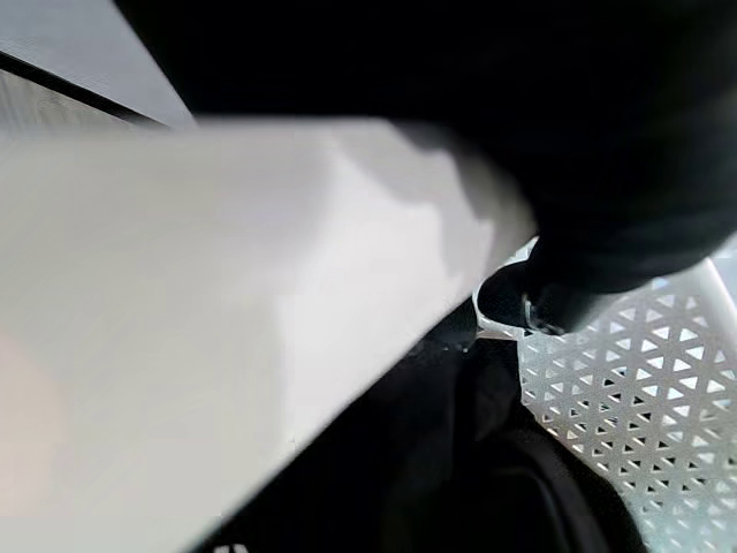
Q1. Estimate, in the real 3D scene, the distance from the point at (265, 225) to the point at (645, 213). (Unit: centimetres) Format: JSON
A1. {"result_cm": 6.8}

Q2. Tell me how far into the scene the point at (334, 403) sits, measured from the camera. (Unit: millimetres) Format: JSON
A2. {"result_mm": 76}

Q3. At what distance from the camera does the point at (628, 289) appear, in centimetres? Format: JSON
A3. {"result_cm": 7.8}

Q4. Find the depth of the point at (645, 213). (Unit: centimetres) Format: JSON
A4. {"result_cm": 6.4}

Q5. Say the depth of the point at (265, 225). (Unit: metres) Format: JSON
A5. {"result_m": 0.064}

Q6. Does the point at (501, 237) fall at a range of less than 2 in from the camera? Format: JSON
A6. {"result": false}

